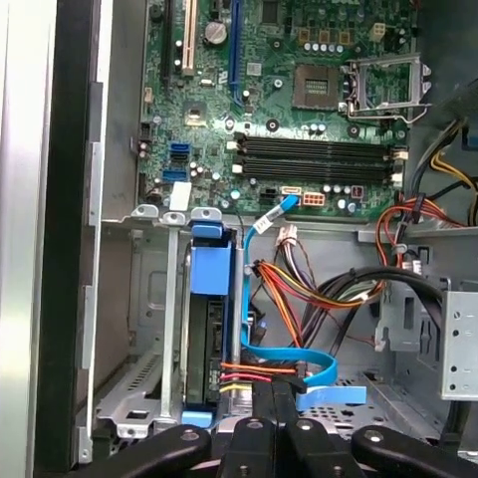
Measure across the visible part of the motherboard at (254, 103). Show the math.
Real size: about 22.9 cm
Endpoints: (143, 97), (394, 111)
Size in pixels = sqrt((394 - 143)^2 + (111 - 97)^2) = 251 px
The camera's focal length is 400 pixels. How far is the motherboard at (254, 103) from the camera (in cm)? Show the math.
Distance = focal length * real size / size in pixels = 400 * 22.9 / 251 = 36.5 cm
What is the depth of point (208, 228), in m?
0.214
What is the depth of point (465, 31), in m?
0.286
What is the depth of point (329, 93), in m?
0.360
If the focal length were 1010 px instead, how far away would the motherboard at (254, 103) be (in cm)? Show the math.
Distance = focal length * real size / size in pixels = 1010 * 22.9 / 251 = 92.1 cm
